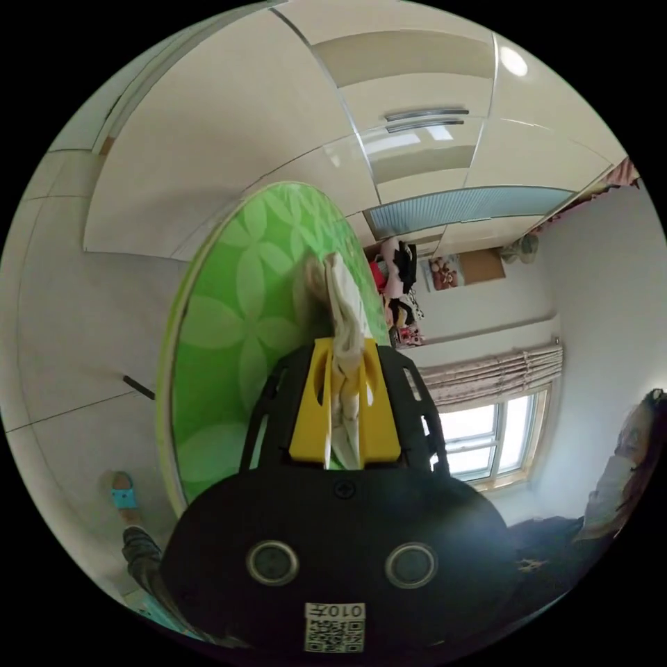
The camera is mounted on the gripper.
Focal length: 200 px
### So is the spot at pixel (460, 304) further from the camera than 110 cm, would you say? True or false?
true

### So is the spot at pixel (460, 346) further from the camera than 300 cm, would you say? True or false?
false

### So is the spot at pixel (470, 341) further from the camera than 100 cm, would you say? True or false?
true

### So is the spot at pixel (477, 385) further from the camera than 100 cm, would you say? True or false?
true

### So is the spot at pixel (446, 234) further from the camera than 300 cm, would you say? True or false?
false

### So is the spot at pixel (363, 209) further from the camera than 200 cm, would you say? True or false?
false

